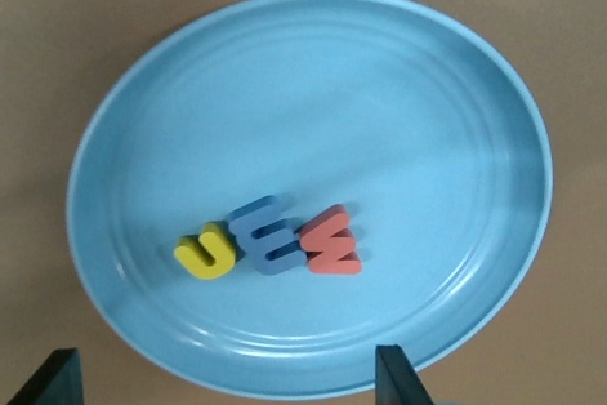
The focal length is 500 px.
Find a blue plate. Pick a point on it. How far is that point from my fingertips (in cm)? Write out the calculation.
Where the fingertips would meet: at (230, 354), depth ≈ 16.4 cm
Blue plate: at (316, 98), depth ≈ 19.9 cm
Ahead = object depth − fingertip depth = 19.9 − 16.4 = 3.5 cm
Right of the fingertips ≈ 3.2 cm
Down from the fingertips ≈ -8.9 cm
Total distance = √(ahead² + right² + down²) = √(3.5² + 3.2² + (-8.9)²) = 10.1 cm
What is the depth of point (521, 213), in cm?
21.3
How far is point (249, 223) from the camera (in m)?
0.219
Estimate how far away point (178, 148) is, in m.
0.206
